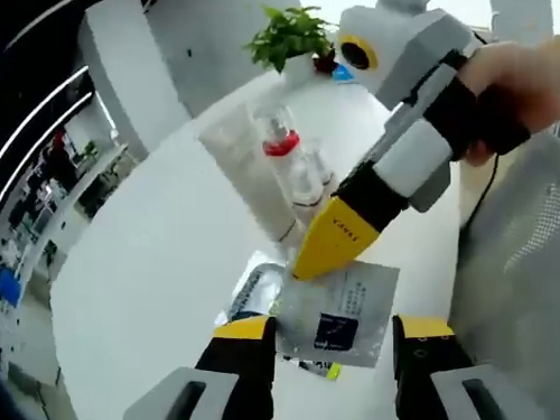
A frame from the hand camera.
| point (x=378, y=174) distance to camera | 92 mm. |
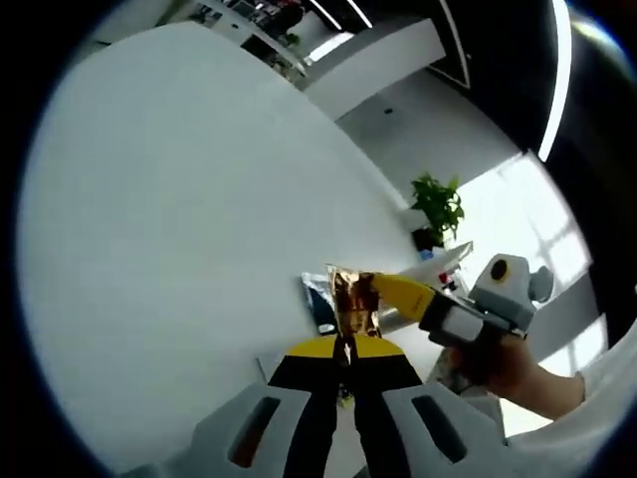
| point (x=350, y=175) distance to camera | 656 mm. |
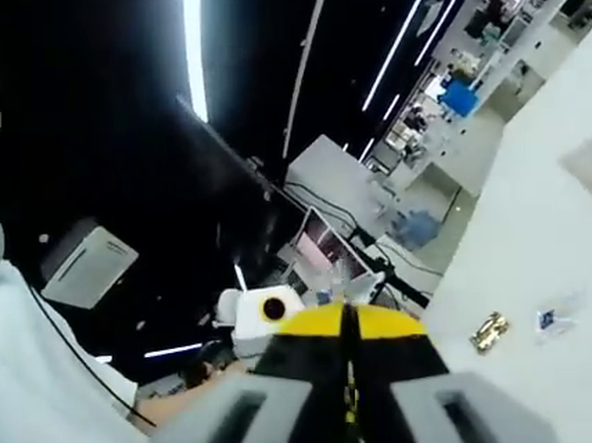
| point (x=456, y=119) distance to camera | 2640 mm. |
